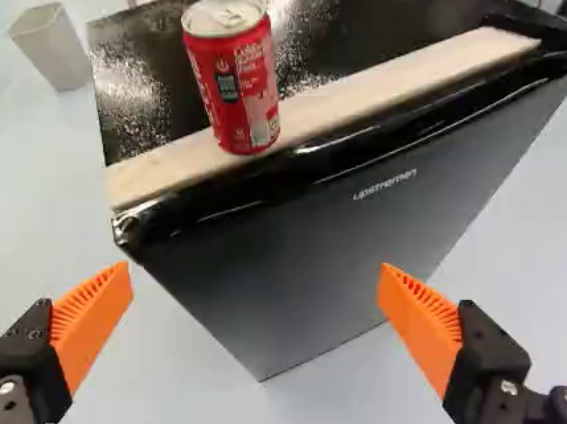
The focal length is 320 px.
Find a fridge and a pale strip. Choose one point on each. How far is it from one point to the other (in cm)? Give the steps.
Fridge: at (337, 248), depth: about 38.2 cm
Pale strip: at (410, 87), depth: about 29.2 cm
Gap in the image plane: about 16.9 cm
Depth gap = 38.2 - 29.2 = 9.0 cm
Distance = sqrt(gap in the image plane^2 + depth gap^2) = sqrt(16.9^2 + 9.0^2) = 19.1 cm
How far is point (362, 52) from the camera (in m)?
0.339
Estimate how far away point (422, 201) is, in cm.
37.8
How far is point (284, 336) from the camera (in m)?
0.585
